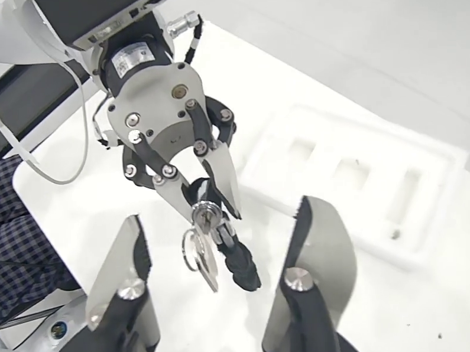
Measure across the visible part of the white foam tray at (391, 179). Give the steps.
True size ≈ 31.2 cm
Edge pixels: (260, 140), (446, 214)
Size in the image = √((446 − 260)² + (214 − 140)²) = 200 px
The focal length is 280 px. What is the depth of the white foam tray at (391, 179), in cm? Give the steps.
Depth = focal length × true size ÷ size in the image = 280 × 31.2 ÷ 200 = 43.7 cm
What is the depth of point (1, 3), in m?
0.206
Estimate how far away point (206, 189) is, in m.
0.197
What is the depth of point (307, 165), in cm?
47.3
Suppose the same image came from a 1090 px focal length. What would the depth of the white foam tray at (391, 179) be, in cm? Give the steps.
Depth = focal length × true size ÷ size in the image = 1090 × 31.2 ÷ 200 = 170.0 cm
